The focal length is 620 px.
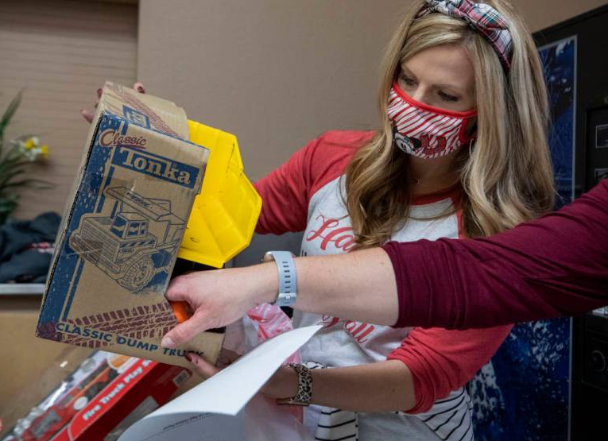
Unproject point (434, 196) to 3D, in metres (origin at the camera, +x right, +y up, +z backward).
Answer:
(0.27, 0.05, -1.28)

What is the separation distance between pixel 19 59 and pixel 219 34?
2.79ft

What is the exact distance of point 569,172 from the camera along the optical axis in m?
1.98

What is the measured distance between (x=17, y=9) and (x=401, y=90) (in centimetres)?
200

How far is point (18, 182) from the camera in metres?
2.55

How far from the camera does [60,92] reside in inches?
103

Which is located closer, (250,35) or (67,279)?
(67,279)

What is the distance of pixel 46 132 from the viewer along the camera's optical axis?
2.61 meters

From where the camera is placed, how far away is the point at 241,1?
257 centimetres

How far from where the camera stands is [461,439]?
124cm

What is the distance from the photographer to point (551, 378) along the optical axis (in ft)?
6.78

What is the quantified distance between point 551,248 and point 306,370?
1.56 ft

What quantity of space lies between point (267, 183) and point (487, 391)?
142 centimetres

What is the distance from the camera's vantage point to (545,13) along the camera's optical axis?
2.89m

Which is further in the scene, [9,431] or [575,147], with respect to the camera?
[575,147]

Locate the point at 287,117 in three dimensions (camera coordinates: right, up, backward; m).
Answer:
(-0.07, 0.44, -2.64)

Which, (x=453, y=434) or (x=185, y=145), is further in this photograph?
(x=453, y=434)

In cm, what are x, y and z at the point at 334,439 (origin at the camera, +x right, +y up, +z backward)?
(6, -41, -115)

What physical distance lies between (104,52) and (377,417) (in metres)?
2.08

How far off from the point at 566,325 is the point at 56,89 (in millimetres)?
2182

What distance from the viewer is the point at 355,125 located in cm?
271

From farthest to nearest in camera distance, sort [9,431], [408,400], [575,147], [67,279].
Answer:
[575,147], [9,431], [408,400], [67,279]

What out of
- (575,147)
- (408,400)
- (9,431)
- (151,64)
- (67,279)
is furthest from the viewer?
(151,64)
